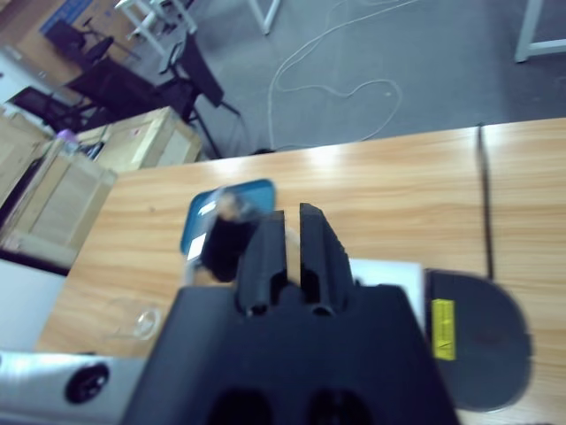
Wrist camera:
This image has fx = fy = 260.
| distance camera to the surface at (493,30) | 1.46 m |
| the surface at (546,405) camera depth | 0.28 m |
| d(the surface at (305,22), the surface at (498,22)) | 1.53 m |
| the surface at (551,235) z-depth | 0.34 m |
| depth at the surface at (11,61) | 2.70 m |
